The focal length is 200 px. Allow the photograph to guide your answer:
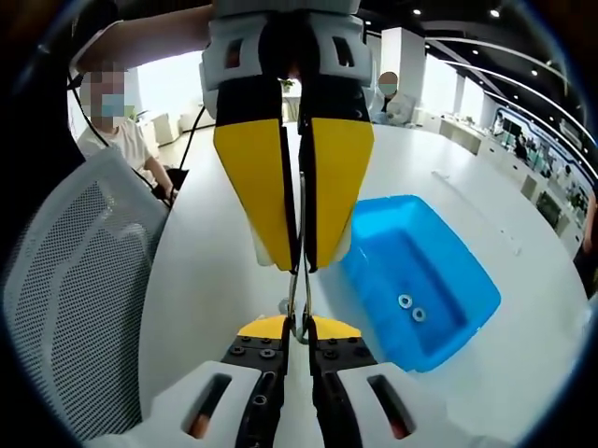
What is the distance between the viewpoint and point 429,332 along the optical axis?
0.451ft

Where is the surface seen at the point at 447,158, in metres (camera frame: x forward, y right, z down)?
(0.512, 0.500, -0.242)

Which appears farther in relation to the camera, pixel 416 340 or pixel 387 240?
pixel 387 240

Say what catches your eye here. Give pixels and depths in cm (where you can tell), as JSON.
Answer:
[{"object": "thin metal tweezers", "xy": [292, 295]}, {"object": "container", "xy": [448, 270], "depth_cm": 17.0}]

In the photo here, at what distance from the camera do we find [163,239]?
0.738 ft

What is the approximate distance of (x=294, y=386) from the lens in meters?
0.11

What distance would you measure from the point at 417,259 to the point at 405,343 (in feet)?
0.43

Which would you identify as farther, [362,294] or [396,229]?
[396,229]

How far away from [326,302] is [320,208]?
0.14 meters

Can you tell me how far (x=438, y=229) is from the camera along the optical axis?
7.27 inches

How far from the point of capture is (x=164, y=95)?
2620mm

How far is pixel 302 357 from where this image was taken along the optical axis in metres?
0.13

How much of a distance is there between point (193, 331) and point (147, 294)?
0.08 m

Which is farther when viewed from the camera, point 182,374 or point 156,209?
point 156,209

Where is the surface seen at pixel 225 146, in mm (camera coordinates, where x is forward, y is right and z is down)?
(52, -22, -24)

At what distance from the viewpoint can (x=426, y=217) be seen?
0.20m

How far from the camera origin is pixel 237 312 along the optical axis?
16.2 cm

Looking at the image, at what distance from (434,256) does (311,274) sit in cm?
14.5
